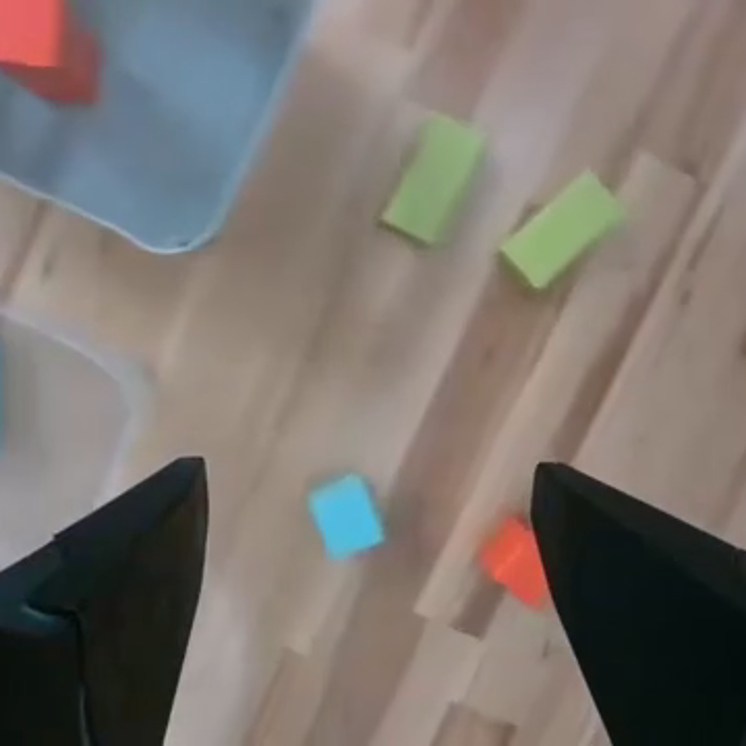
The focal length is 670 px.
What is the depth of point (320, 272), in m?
0.347
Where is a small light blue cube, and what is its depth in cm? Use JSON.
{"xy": [342, 514], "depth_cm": 33.6}
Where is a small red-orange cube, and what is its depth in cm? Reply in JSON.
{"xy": [512, 560], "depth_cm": 34.2}
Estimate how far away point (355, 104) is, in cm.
33.9
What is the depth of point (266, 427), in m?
0.354
